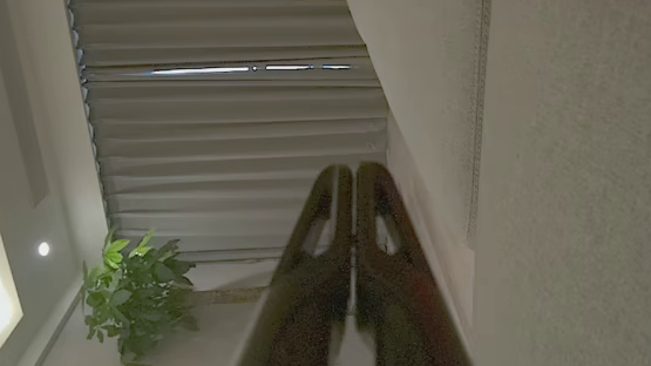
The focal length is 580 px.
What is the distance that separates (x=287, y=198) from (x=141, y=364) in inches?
55.29

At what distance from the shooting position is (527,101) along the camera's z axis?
0.295 meters

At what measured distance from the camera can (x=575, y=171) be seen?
0.790ft

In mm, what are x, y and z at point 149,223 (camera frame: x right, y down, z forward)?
(-1267, 287, 4265)

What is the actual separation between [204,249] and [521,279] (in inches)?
164.97

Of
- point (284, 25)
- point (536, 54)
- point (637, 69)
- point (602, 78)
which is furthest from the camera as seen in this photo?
point (284, 25)

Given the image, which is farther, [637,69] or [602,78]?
[602,78]

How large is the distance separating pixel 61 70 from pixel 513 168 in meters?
3.892

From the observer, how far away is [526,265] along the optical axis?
304mm

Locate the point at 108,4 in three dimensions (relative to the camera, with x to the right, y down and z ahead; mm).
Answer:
(-1347, -1114, 3561)

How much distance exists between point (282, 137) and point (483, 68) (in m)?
3.470

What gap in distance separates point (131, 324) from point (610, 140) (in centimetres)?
359.5

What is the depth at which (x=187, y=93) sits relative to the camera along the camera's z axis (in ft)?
12.580

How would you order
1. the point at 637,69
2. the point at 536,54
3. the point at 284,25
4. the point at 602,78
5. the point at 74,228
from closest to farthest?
the point at 637,69 < the point at 602,78 < the point at 536,54 < the point at 284,25 < the point at 74,228

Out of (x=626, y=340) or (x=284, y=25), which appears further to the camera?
(x=284, y=25)

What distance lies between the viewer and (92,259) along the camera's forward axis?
434.1 cm

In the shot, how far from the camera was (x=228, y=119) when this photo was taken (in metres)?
3.918

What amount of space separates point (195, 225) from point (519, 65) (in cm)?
412.8

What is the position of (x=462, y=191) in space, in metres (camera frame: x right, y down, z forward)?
(0.150, 0.009, 0.627)

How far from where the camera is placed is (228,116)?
153.95 inches

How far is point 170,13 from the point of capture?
358.8 cm

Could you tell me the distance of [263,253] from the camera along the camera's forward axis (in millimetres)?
4354

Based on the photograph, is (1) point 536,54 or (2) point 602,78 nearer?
(2) point 602,78
